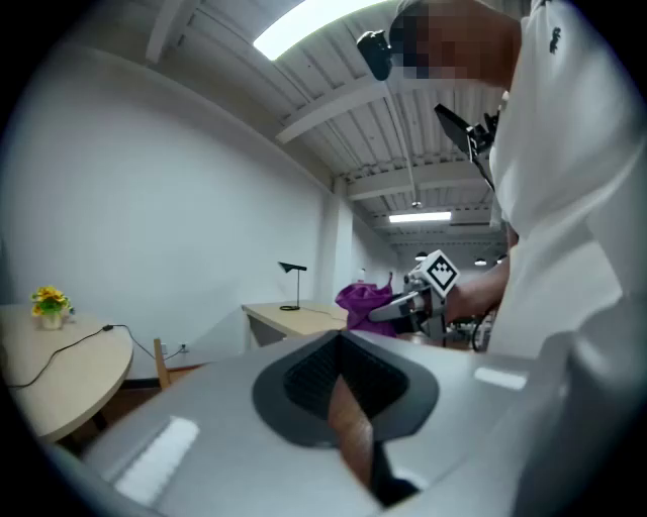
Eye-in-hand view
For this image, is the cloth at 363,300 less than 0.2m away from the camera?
no
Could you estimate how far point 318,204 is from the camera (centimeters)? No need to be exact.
about 236cm
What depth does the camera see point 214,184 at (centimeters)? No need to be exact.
about 112cm
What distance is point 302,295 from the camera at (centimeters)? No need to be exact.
about 202cm
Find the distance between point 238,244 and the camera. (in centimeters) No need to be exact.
about 133cm
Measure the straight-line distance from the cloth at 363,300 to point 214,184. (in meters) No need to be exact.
about 1.56m
